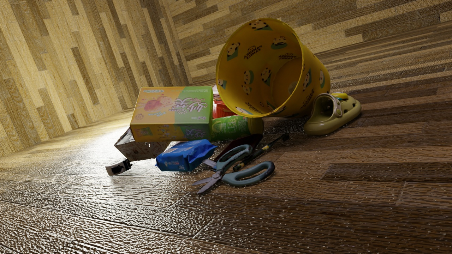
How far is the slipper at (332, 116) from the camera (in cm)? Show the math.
Opposite edges: (305, 132), (358, 100)
Physical size across the line of sight ≈ 14.9 cm
Size in pixels = √((358 - 305)² + (132 - 100)²) = 62 px
Focal length ≈ 320 px
Depth = focal length · physical size / size in pixels = 320 · 14.9 / 62 = 76.9 cm
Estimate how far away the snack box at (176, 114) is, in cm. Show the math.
Opposite edges: (132, 115), (212, 114)
Physical size across the line of sight ≈ 21.9 cm
Size in pixels = √((212 - 132)² + (115 - 114)²) = 80 px
Depth = focal length · physical size / size in pixels = 320 · 21.9 / 80 = 87.6 cm
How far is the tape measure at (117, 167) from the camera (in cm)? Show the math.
Opposite edges: (106, 171), (130, 162)
Physical size across the line of sight ≈ 7.5 cm
Size in pixels = √((130 - 106)² + (171 - 162)²) = 26 px
Depth = focal length · physical size / size in pixels = 320 · 7.5 / 26 = 92.3 cm
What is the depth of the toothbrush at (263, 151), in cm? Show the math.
Opposite edges: (232, 170), (289, 134)
Physical size across the line of sight ≈ 15.1 cm
Size in pixels = √((289 - 232)² + (170 - 134)²) = 67 px
Depth = focal length · physical size / size in pixels = 320 · 15.1 / 67 = 72.1 cm
